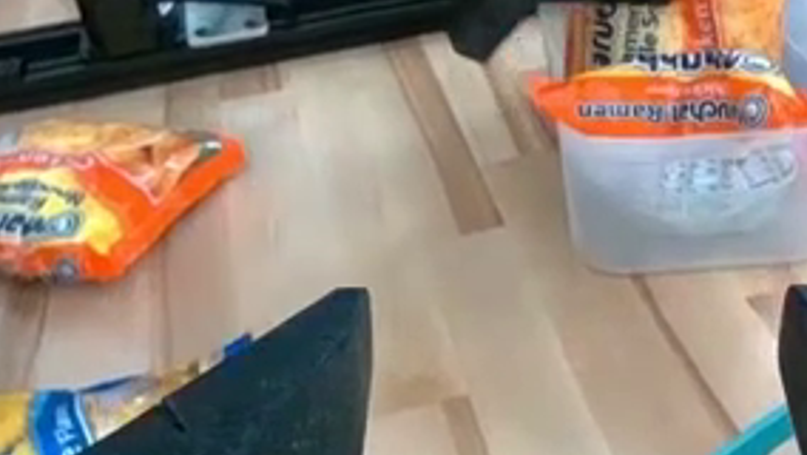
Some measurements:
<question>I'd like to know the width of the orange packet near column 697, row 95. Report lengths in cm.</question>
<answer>roughly 3.3 centimeters</answer>
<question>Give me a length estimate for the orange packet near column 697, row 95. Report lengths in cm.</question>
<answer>roughly 10.5 centimeters</answer>
